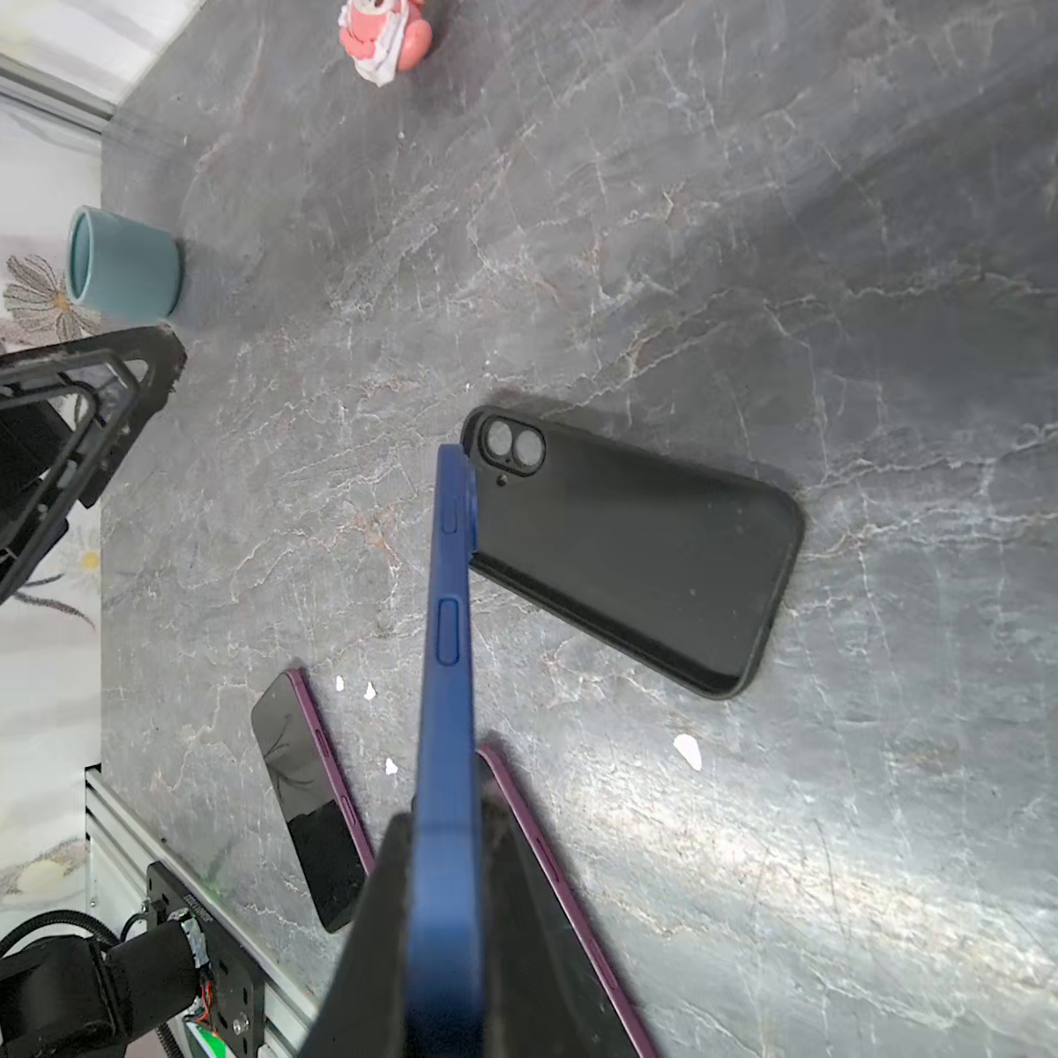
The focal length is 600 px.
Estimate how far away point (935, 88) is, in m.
0.176
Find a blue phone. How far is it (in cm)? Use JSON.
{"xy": [444, 916], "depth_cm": 6.4}
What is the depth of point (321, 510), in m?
0.390
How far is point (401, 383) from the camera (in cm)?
33.7
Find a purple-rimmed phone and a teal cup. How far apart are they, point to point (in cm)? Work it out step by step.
Purple-rimmed phone: pixel (614, 1011), depth ≈ 24.3 cm
Teal cup: pixel (121, 258), depth ≈ 49.4 cm
Difference across the image ≈ 51.2 cm
Depth difference = 49.4 - 24.3 = 25.1 cm
Total distance = √(difference across the image² + depth difference²) = √(51.2² + 25.1²) = 57.0 cm
